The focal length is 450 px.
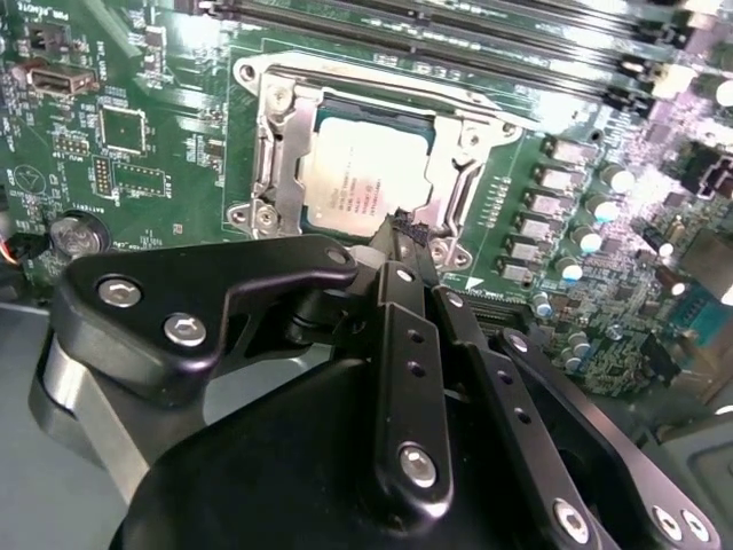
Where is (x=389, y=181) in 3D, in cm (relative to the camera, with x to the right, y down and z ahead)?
(0.9, -3.4, 16.8)

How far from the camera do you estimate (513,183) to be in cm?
17.4

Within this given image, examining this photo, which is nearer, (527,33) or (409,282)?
(409,282)

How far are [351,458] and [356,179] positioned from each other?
11.7cm

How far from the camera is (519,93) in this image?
15.6 cm

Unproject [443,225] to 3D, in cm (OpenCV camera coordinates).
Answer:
(3.1, -1.9, 18.0)

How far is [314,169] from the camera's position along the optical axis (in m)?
0.17

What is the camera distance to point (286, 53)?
0.15 metres

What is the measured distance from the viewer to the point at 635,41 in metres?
0.14

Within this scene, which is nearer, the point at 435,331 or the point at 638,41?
the point at 435,331

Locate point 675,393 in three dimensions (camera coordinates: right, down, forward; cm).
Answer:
(13.8, 5.4, 19.9)

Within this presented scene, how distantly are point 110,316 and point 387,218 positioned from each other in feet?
0.35

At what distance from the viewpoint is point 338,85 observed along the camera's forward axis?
0.507 ft

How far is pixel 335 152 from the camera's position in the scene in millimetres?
162

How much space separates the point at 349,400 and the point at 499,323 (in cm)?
13.8

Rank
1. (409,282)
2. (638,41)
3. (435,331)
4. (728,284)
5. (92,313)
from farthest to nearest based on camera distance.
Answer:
(728,284)
(638,41)
(409,282)
(435,331)
(92,313)

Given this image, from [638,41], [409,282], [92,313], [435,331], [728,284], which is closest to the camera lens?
[92,313]

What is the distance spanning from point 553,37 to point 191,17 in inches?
4.65

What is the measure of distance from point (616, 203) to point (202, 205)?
16.4 cm

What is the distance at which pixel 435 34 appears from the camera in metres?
0.15

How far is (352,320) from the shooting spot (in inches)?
4.42

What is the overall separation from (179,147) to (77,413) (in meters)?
0.12

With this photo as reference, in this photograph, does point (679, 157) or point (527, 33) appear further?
point (679, 157)
